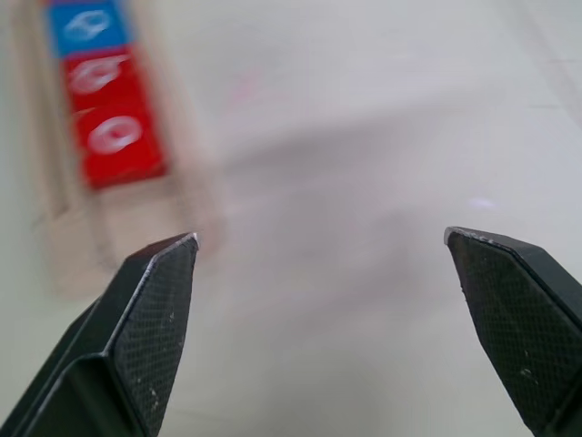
> The spot at pixel x=132, y=97 or the spot at pixel x=131, y=418, farther from camera? Use a full sentence.
Comparing the spot at pixel x=132, y=97 with the spot at pixel x=131, y=418, the object at greater depth is the spot at pixel x=132, y=97.
> Estimate how far the spot at pixel x=157, y=217 lies from the spot at pixel x=87, y=41 in the physical scene. Use a full sentence.
The 3D distance between the spot at pixel x=87, y=41 and the spot at pixel x=157, y=217 comes to 8.3 cm.
> Tell me the distance from the viewpoint to the spot at pixel x=153, y=104. Use a full sentence.
From where the picture was taken, the spot at pixel x=153, y=104 is about 15.3 cm away.
> Straight-line distance, the spot at pixel x=131, y=418 to the spot at pixel x=132, y=97? Use a full sentence.
A straight line from the spot at pixel x=131, y=418 to the spot at pixel x=132, y=97 would be 12.4 cm long.
> please estimate depth for the spot at pixel x=39, y=15
Use a full sentence.
The photo places the spot at pixel x=39, y=15 at a depth of 16.0 cm.
> Tell me the distance between the camera and the spot at pixel x=87, y=41. Use a full sentence.
The spot at pixel x=87, y=41 appears at a camera distance of 15.0 cm.
> How far off is the spot at pixel x=153, y=104 from the spot at pixel x=126, y=28? Use a full sentence.
The distance from the spot at pixel x=126, y=28 to the spot at pixel x=153, y=104 is 3.7 cm.
> please estimate depth for the spot at pixel x=157, y=217
Use a full sentence.
The spot at pixel x=157, y=217 is at a depth of 13.9 cm.
